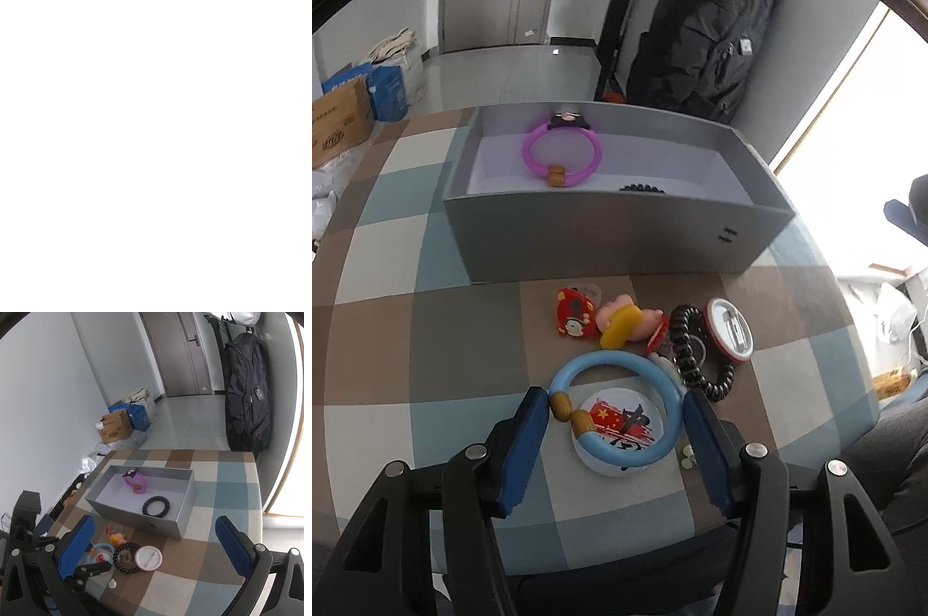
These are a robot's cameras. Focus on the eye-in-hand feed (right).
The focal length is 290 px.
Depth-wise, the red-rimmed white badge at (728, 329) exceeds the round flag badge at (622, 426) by 4 cm.
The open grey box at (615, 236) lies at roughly 14 cm from the camera.
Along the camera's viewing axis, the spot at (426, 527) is 5 cm out.
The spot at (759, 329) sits 18 cm from the camera.
